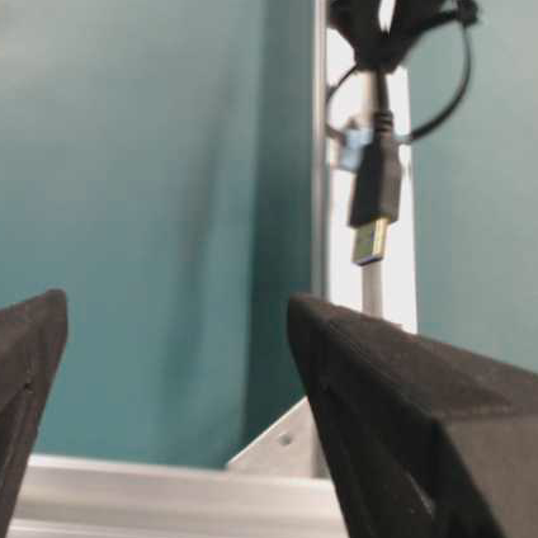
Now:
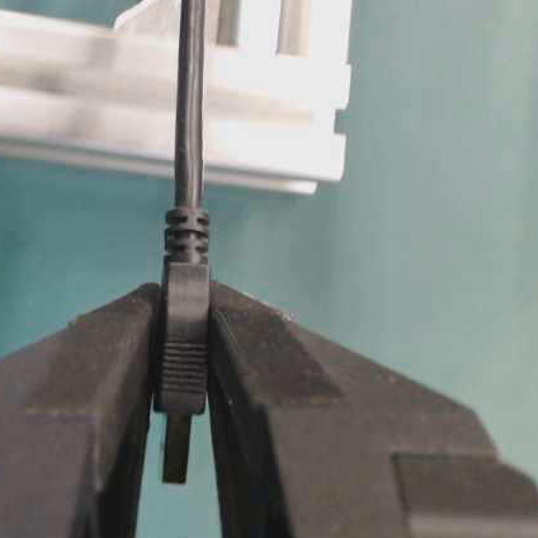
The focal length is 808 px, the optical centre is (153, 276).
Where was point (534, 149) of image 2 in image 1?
out of view
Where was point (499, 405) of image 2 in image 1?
out of view
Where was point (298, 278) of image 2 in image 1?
out of view
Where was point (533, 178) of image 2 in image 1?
out of view
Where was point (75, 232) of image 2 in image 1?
out of view
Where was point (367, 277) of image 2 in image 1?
out of view
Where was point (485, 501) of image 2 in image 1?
on the gripper
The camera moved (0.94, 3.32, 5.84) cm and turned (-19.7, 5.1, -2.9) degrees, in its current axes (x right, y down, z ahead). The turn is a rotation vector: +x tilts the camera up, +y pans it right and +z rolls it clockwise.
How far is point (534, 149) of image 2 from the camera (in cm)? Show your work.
In image 1: out of view, so can't triangulate
Depth by eye ≈ 24.1 cm
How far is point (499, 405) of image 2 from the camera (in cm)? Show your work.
In image 1: out of view, so can't triangulate
Depth by eye ≈ 23.4 cm
